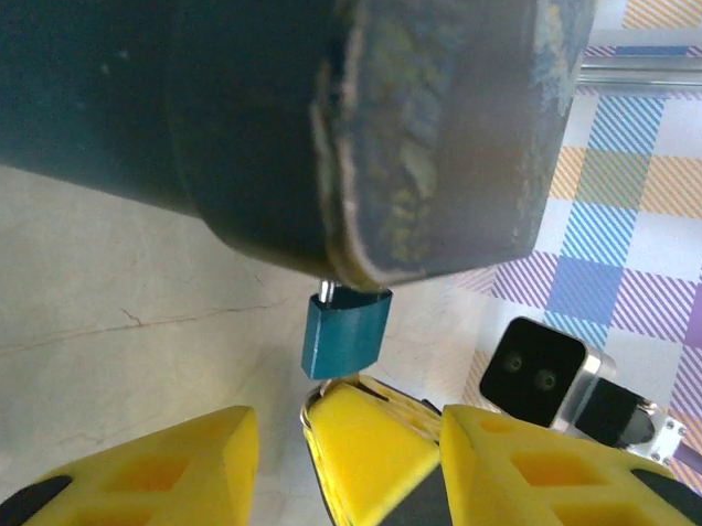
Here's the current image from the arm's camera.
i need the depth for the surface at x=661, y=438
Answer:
approx. 0.17 m
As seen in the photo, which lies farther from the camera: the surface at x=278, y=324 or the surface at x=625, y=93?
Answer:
the surface at x=625, y=93
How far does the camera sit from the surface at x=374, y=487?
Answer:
approx. 0.12 m
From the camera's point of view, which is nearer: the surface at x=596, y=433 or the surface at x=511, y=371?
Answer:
the surface at x=596, y=433
